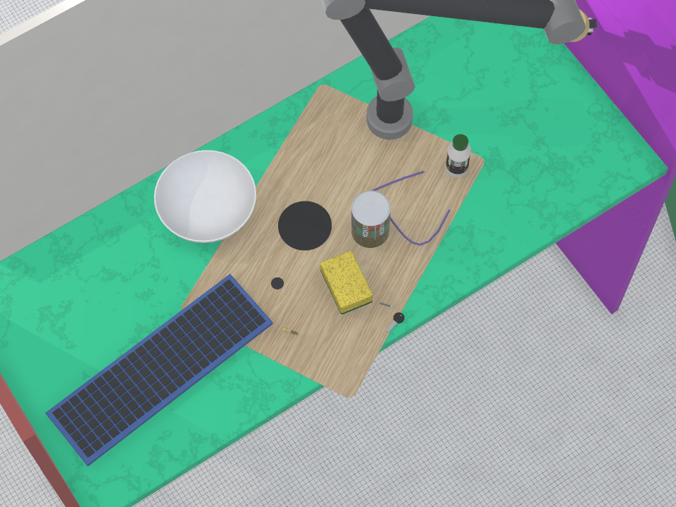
range to the sponge at [346, 282]: 291 cm
depth to the spot at [455, 132]: 308 cm
Euclidean the sponge at [346, 282]–the keyboard at [158, 370]: 39 cm
the key at [396, 320] range from camera: 291 cm
